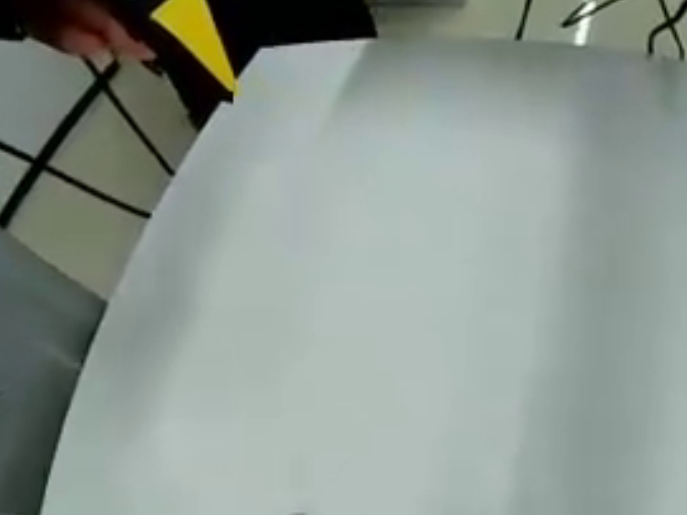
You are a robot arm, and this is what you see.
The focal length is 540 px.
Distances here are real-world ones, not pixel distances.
### How far is the spot at pixel column 178, row 183 to the spot at pixel column 660, row 348? Tell me briefly.
roughly 326 mm

### The spot at pixel column 252, row 272 — depth? Tell me briefly.
Close to 306 mm.

### From this vantage point, how far off is the spot at pixel column 87, row 506? Tell me briefly.
Close to 252 mm.

### Does the spot at pixel column 660, row 348 or the spot at pixel column 178, row 183 sit farther from the camera? Tell me briefly.
The spot at pixel column 178, row 183.

### Distance from camera: which is greater, the spot at pixel column 576, row 348 or the spot at pixel column 145, row 260? Answer in a sentence.
The spot at pixel column 145, row 260 is the farther one.

